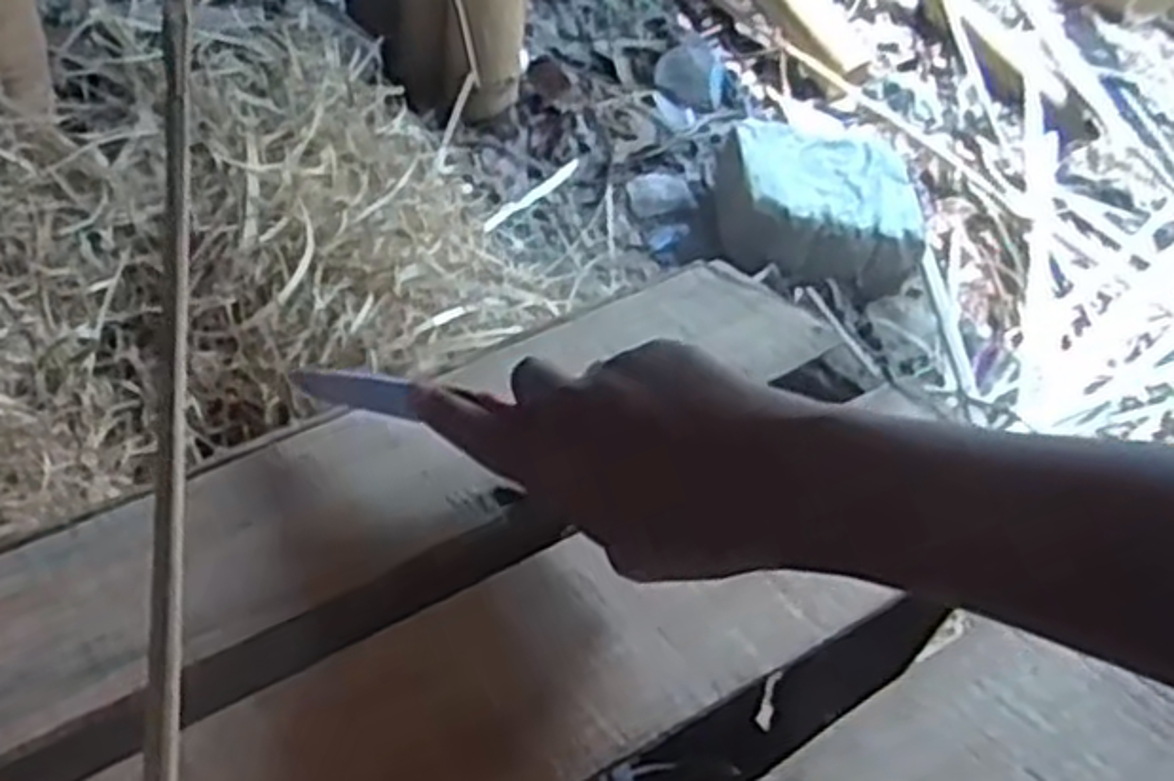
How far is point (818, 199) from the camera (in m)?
1.30
